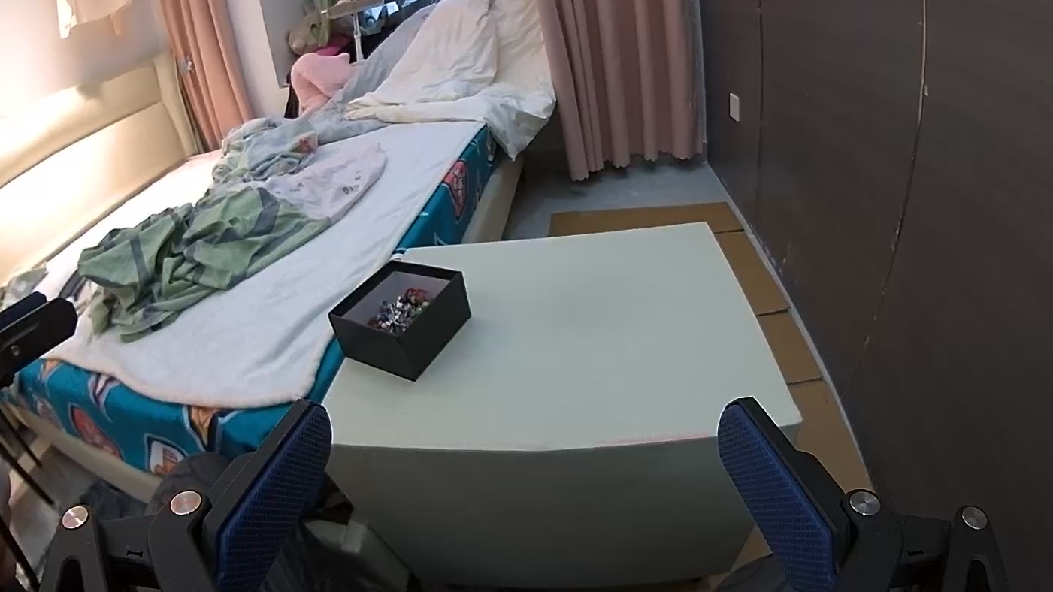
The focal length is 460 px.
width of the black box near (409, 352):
13.8 cm
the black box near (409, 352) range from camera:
43.3 cm
